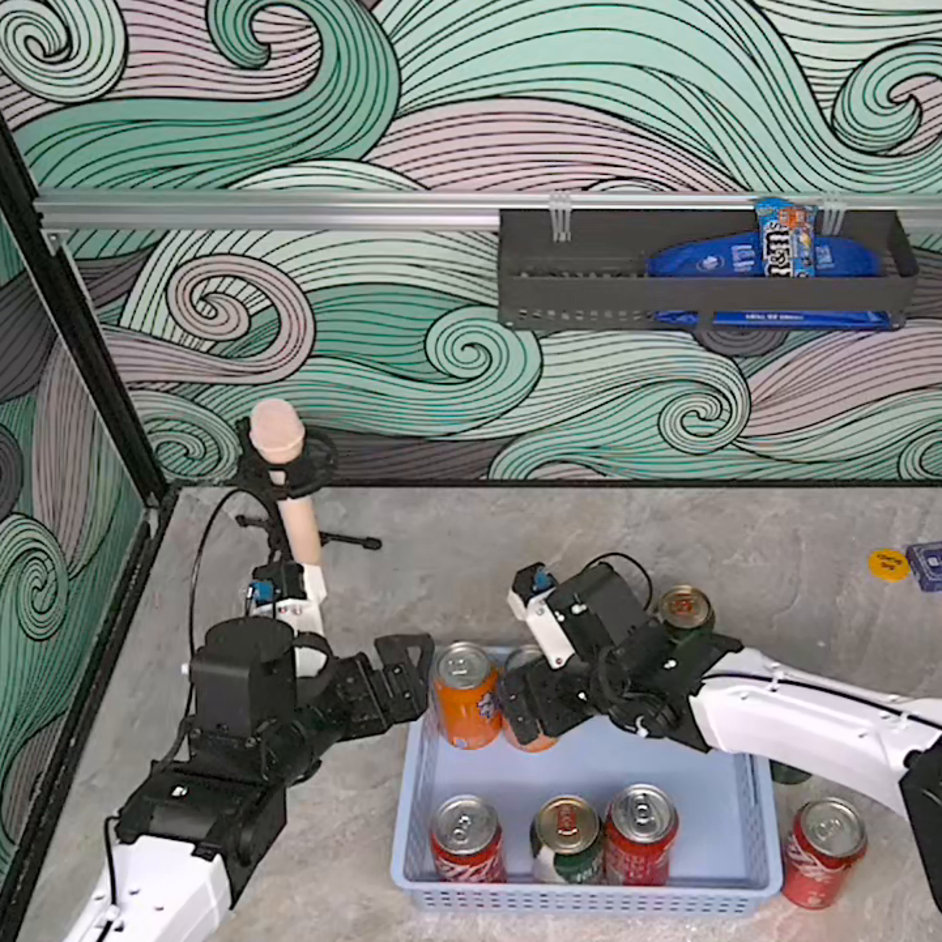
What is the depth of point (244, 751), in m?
0.605
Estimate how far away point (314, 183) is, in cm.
97.0
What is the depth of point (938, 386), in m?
1.171
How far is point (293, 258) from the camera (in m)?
1.034
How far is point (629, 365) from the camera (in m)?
1.141
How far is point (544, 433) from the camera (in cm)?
121.1
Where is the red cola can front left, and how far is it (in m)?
(467, 832), 0.809 m
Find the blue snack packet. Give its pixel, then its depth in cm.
(788, 239), 91.9 cm
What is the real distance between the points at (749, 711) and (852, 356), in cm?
64.7
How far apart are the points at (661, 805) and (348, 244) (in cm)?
67.0
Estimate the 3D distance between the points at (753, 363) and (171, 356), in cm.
70.3
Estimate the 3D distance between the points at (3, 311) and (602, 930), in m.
0.846
